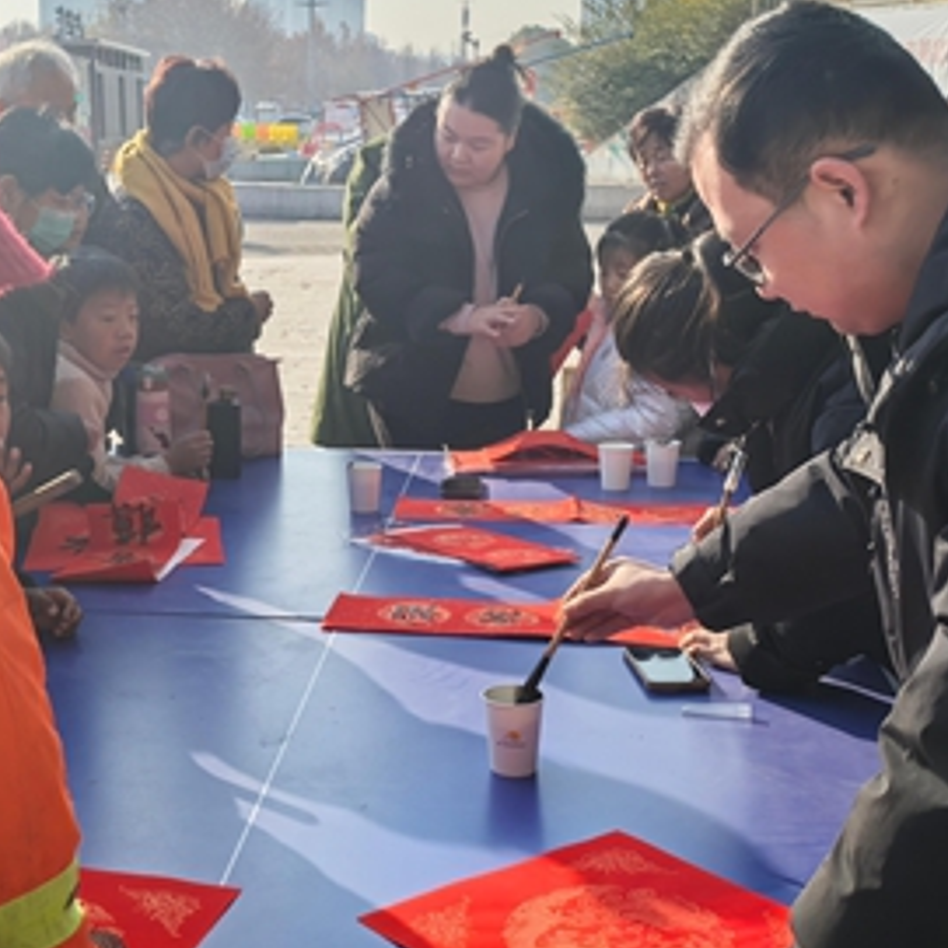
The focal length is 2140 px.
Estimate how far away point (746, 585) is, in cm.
219.5
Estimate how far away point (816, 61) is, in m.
1.636
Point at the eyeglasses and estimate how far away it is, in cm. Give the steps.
Pixel: (781, 211)
Opposite edges: (739, 271), (869, 145)
Apparent size = sqrt((869 - 739)^2 + (271 - 145)^2) = 181 px
Real size: about 15.0 cm
Depth = focal length * real size / apparent size = 2140 * 15.0 / 181 = 177.3 cm
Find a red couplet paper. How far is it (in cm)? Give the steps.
Pixel: (589, 935)
Opposite edges: (365, 925), (792, 935)
Apparent size = sqrt((792 - 365)^2 + (935 - 925)^2) = 427 px
Real size: about 38.0 cm
Depth = focal length * real size / apparent size = 2140 * 38.0 / 427 = 190.4 cm
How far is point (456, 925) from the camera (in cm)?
193.2
